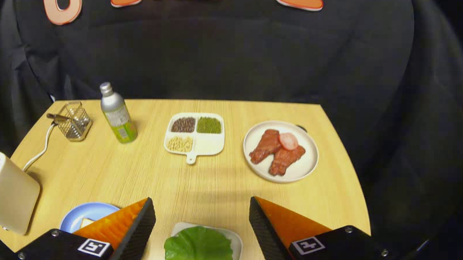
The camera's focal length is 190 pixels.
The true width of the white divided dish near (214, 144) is 16cm.
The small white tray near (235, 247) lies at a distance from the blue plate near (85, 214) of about 32cm.
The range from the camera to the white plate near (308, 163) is 41cm.
